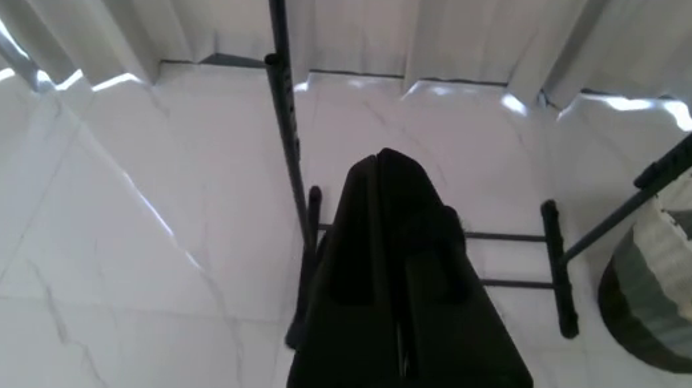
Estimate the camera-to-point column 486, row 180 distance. Somewhere near 1.41 m.
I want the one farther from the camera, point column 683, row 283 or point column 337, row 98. Point column 337, row 98 is the more distant one.
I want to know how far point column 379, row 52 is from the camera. That's 1.52 m.
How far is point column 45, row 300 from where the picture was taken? I'd estimate 1.18 m.
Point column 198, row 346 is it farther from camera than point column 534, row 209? No.
